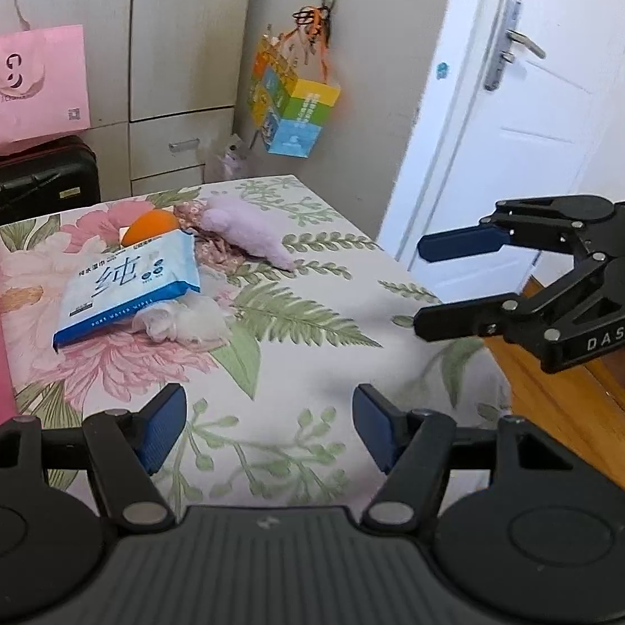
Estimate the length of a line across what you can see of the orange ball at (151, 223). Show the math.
Real span ≈ 4.9 cm
Edges: (124, 233), (176, 215)
Span in the image = √((176 − 124)² + (233 − 215)²) = 55 px
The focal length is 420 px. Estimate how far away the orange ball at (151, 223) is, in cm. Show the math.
Depth = focal length × real span / span in the image = 420 × 4.9 / 55 = 37.4 cm
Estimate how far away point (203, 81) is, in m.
1.085
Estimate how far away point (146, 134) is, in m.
1.097
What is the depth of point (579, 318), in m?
0.138
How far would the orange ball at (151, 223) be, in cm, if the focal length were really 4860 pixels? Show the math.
Depth = focal length × real span / span in the image = 4860 × 4.9 / 55 = 433.0 cm
